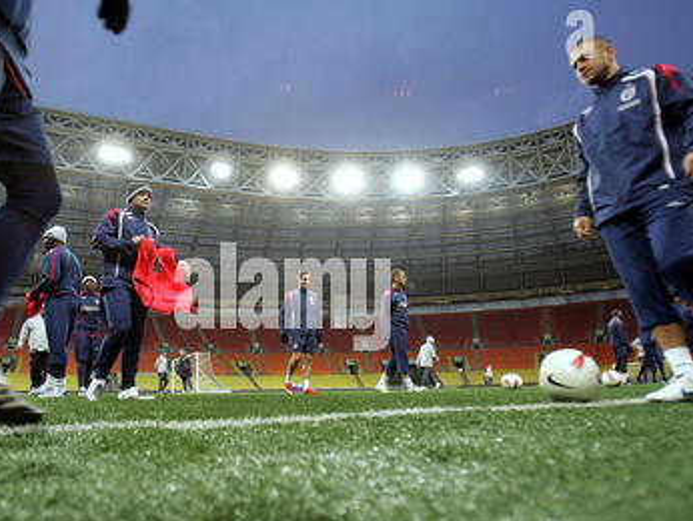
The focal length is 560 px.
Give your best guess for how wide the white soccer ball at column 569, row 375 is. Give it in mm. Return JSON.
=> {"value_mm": 223}
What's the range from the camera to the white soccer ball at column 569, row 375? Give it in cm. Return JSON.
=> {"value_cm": 209.8}
